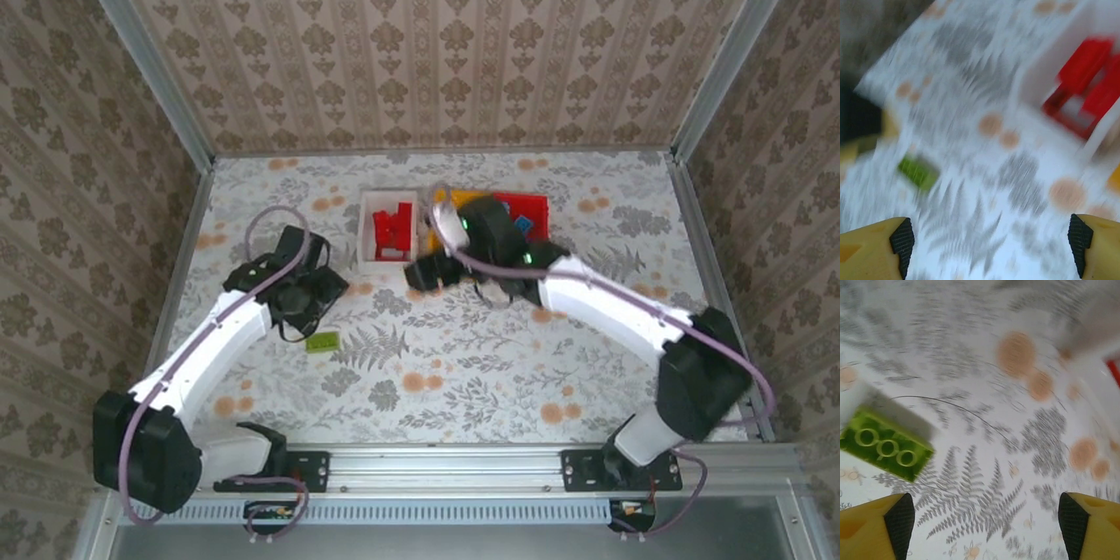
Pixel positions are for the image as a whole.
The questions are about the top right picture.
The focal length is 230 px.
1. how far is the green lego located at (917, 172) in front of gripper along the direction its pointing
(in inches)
around 8.4 in
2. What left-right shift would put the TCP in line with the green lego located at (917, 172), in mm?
103 mm to the left
